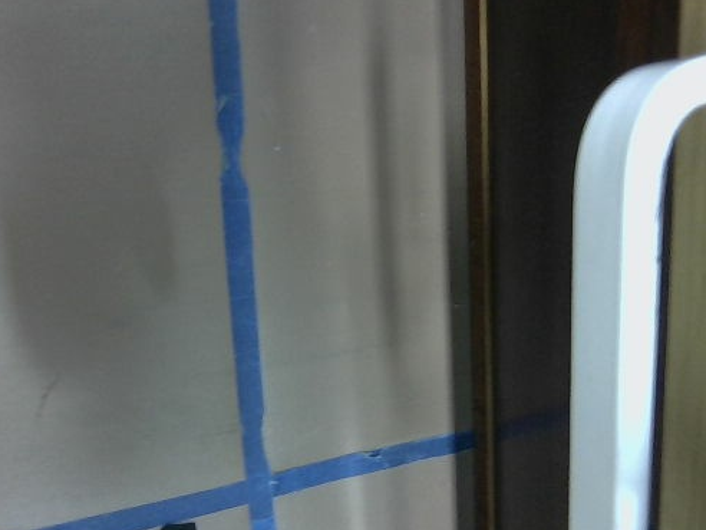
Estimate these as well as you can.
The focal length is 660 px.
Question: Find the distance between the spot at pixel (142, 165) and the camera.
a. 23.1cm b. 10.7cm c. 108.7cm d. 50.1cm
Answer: a

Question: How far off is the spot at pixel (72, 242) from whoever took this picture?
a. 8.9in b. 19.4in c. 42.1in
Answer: a

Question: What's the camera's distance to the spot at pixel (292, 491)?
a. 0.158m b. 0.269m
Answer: b

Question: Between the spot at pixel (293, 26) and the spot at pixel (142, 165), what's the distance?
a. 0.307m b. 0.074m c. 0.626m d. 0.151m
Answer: b

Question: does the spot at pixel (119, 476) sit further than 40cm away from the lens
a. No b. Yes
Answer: a

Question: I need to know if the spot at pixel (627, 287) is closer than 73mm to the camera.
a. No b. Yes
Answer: a

